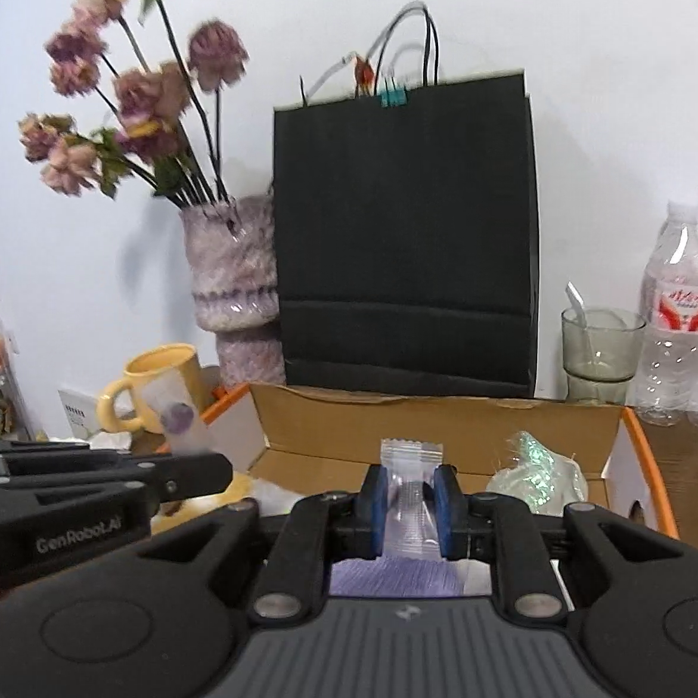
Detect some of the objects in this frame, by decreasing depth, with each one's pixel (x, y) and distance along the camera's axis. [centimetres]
yellow mug: [140, 371], 46.9 cm
cardboard box: [303, 441], 39.9 cm
black paper bag: [406, 235], 37.5 cm
dried pink flower: [68, 169], 33.3 cm
dried pink flower: [151, 140], 33.0 cm
dried pink flower: [218, 55], 29.4 cm
dried pink flower: [142, 96], 29.3 cm

